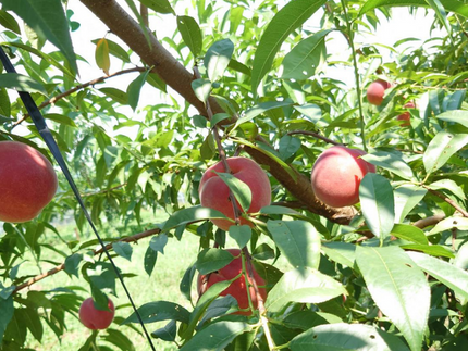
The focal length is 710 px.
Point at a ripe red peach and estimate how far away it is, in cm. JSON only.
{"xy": [12, 182], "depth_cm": 71.5}
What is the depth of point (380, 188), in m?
0.632
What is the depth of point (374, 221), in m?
0.609
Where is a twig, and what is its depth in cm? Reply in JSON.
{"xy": [61, 265], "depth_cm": 87.5}
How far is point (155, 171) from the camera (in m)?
1.116
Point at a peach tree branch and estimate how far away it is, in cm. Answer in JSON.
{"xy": [79, 88], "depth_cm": 77.2}
